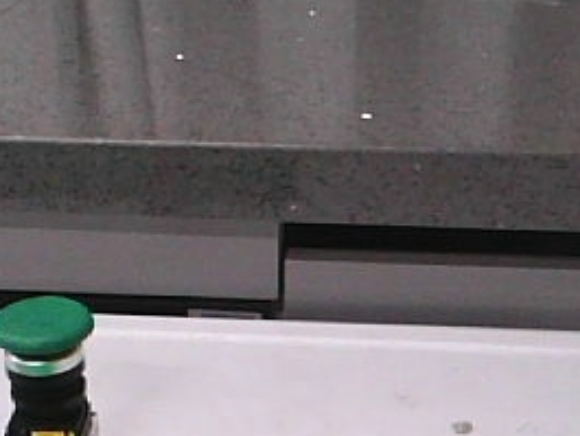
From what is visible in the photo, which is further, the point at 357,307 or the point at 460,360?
the point at 357,307

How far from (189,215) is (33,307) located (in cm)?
13.5

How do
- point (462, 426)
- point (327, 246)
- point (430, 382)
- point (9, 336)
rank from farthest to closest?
point (327, 246) → point (430, 382) → point (462, 426) → point (9, 336)

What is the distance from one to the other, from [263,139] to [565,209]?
0.146 metres

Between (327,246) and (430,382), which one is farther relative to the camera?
(327,246)

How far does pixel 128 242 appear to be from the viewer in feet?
1.811

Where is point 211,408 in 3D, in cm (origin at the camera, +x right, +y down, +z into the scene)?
(-3.5, 8.6, 47.9)

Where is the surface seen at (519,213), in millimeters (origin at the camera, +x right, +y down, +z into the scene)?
(108, -2, 518)

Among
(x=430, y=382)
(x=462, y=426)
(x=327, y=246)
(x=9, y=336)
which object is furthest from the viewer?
(x=327, y=246)

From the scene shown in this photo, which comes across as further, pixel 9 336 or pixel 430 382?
pixel 430 382

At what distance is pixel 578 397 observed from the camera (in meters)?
0.494

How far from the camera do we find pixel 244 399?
1.597 feet

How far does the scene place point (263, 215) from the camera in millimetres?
524

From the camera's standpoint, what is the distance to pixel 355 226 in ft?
1.796

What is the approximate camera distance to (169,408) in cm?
47.8

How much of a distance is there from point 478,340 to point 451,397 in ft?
0.185

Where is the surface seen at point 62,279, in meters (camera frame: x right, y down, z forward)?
(-0.121, 0.032, 0.564)

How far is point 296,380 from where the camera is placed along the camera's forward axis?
504mm

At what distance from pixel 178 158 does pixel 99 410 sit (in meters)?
0.126

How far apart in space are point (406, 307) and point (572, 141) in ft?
0.379

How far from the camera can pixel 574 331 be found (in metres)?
0.551

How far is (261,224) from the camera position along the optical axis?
534 millimetres

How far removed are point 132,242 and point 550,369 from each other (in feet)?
0.708
